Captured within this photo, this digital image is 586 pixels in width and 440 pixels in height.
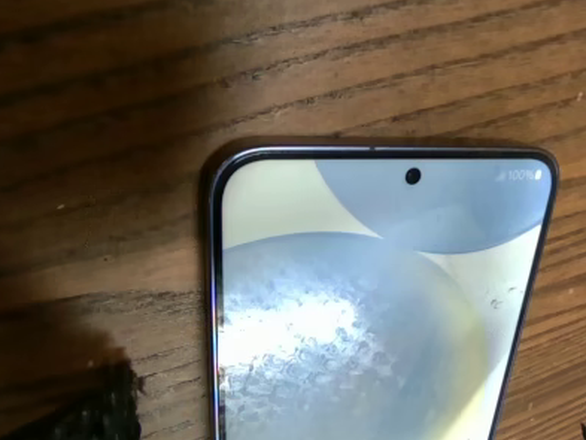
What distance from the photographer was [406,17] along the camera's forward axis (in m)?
0.090

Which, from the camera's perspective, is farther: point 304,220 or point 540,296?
point 540,296

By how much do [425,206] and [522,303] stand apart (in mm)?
43

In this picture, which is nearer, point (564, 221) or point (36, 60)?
point (36, 60)

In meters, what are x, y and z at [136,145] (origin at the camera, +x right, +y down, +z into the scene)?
(-0.025, -0.012, 0.086)

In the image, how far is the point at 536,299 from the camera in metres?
0.126

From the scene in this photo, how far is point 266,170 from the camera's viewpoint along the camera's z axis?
0.085 metres

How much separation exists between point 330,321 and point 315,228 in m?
0.022

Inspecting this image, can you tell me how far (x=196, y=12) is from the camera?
0.265 feet

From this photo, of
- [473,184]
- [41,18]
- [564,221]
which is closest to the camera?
[41,18]

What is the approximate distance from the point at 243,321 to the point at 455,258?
0.154 feet

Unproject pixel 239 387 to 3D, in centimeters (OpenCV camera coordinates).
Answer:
(-1.1, 3.5, 10.2)

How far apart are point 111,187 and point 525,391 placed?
12.9 cm

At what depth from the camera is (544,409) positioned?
0.145 meters

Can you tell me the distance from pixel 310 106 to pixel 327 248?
0.088ft

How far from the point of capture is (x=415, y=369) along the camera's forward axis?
0.111m

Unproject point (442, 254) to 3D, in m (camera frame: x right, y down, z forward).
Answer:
(0.032, 0.007, 0.102)

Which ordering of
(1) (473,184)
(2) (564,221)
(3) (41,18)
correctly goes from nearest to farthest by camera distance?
(3) (41,18), (1) (473,184), (2) (564,221)

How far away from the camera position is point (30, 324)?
91 mm

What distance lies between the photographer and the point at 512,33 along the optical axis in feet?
0.316

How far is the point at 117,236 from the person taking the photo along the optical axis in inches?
3.54

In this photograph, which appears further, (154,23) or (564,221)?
(564,221)
